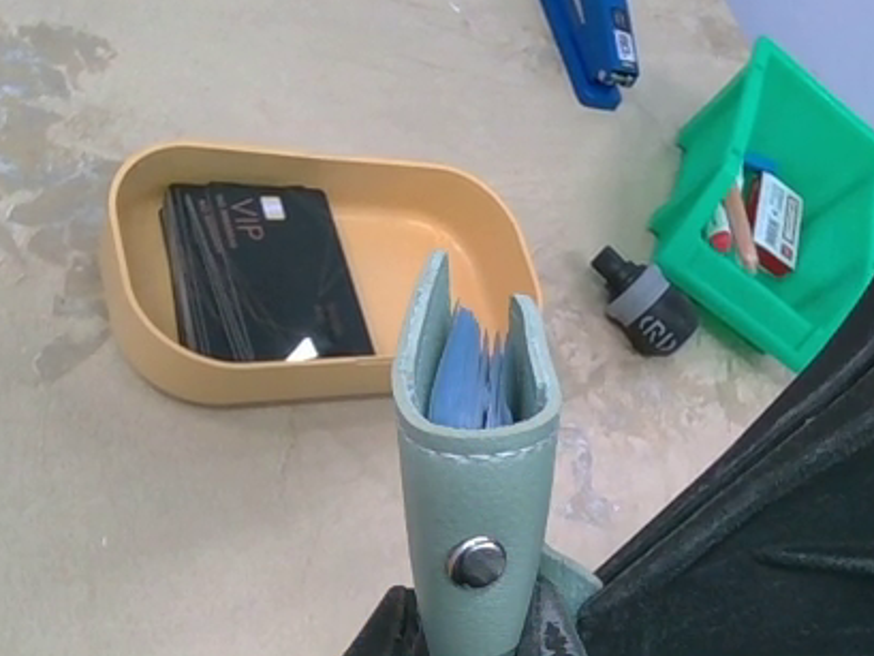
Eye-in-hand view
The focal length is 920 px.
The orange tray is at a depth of 0.46 m.
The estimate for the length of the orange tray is 0.20 m.
